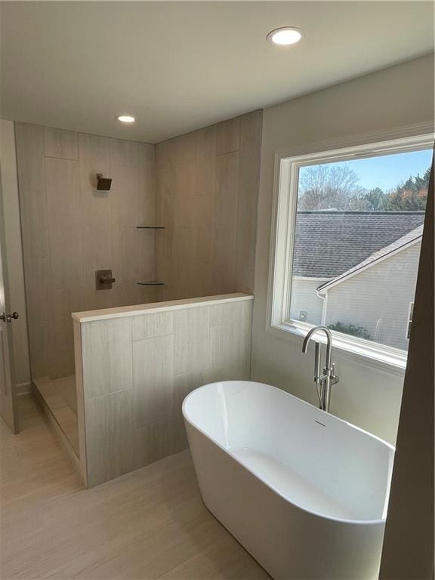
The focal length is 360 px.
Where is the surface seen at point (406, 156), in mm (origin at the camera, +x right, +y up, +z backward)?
(1012, 713, -1920)

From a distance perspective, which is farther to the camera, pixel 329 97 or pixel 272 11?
pixel 329 97

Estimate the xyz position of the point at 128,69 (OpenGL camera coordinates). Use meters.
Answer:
(-0.46, 1.14, -1.86)

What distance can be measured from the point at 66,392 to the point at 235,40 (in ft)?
9.56

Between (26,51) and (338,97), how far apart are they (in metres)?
1.63

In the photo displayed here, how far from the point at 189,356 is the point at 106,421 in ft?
2.20

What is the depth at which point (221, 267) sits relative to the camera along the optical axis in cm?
298

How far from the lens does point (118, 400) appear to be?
2254mm

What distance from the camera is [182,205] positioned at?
132 inches

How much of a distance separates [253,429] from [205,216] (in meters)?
1.74

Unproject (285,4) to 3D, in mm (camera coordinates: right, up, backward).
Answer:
(243, 1026, -1288)

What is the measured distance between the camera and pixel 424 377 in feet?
1.72

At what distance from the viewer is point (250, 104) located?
239cm

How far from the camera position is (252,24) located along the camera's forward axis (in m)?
1.42

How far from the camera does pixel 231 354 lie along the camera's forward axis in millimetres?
2736

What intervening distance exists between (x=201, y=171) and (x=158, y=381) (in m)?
1.80

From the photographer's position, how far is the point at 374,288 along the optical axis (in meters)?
2.09

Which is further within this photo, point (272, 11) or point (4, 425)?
point (4, 425)

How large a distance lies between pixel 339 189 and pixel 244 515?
6.28 feet

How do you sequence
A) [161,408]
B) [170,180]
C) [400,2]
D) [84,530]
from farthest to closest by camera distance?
[170,180], [161,408], [84,530], [400,2]

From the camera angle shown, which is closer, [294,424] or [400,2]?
[400,2]

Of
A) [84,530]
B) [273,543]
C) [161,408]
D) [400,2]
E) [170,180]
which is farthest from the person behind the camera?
[170,180]

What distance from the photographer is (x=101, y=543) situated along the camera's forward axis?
72.5 inches
